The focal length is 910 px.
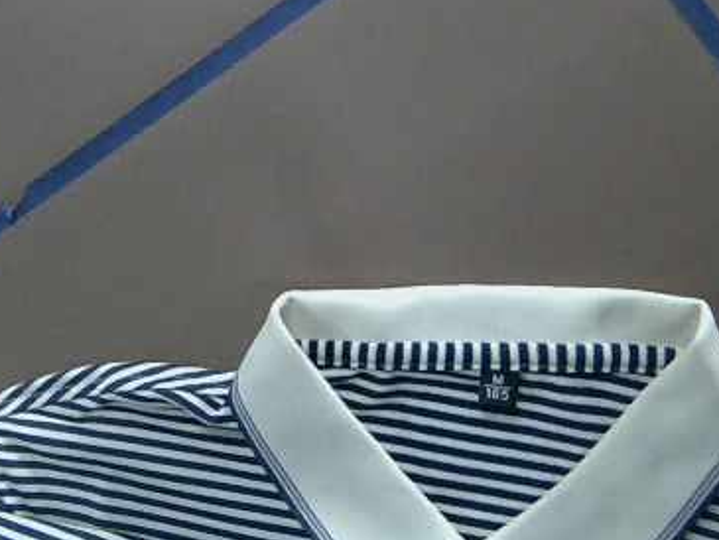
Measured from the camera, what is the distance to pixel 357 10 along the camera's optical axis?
35.9cm

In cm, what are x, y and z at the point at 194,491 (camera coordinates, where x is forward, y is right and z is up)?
(35.4, -6.4, -8.6)

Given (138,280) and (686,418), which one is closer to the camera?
(686,418)

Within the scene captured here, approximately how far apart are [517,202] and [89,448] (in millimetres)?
193

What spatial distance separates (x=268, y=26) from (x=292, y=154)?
53mm

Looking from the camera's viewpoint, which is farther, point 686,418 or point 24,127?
point 24,127

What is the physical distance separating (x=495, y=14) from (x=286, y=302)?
0.138 metres

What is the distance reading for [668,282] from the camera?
0.355m

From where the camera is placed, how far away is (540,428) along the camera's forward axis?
1.157ft

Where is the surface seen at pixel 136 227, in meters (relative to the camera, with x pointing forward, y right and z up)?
(0.365, -0.091, 0.017)

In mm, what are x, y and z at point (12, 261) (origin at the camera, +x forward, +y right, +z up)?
(368, -144, 3)

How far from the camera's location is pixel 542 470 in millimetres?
354

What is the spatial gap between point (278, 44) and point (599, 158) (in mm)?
132

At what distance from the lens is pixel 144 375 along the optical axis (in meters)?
0.357

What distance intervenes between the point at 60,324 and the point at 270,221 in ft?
0.320

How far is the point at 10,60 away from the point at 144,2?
0.062 metres

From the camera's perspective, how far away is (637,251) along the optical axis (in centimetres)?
35.6

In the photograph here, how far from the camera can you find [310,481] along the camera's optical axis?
1.136 ft

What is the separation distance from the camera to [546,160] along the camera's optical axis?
35.6cm

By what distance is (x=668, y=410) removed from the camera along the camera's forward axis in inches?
13.52
